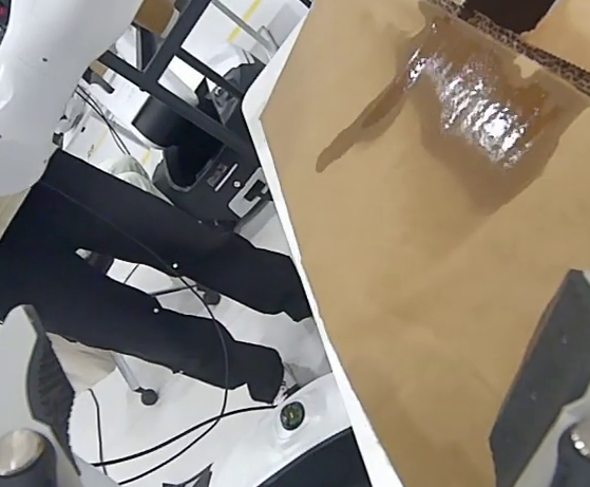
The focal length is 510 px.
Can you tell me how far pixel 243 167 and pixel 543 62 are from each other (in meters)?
1.649

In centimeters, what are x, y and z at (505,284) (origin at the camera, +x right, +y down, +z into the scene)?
(6.0, 1.4, 14.4)

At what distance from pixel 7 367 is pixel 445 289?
12.3cm

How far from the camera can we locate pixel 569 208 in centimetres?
13.5

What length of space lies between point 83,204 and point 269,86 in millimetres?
474

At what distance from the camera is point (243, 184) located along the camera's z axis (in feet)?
5.942

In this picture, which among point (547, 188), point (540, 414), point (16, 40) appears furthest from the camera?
point (16, 40)

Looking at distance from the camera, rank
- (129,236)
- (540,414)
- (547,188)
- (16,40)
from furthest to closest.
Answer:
(129,236), (16,40), (547,188), (540,414)

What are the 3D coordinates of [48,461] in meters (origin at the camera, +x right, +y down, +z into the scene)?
(-0.038, 0.034, 0.078)

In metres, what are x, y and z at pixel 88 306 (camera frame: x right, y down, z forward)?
(-0.430, 0.142, 1.066)

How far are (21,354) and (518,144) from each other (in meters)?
0.144

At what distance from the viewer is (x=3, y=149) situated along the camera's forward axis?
1.831ft

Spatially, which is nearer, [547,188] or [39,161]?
[547,188]

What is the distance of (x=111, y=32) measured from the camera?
502 mm

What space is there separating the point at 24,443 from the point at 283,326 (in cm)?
146.8

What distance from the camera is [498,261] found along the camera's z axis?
5.88 inches

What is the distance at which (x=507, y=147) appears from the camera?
0.159m

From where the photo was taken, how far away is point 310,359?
137.9 centimetres

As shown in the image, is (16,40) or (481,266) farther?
(16,40)

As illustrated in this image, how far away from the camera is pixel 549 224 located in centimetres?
13.9

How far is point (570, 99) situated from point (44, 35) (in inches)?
19.32

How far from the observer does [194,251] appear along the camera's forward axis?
1.155 metres

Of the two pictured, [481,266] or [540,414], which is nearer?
[540,414]
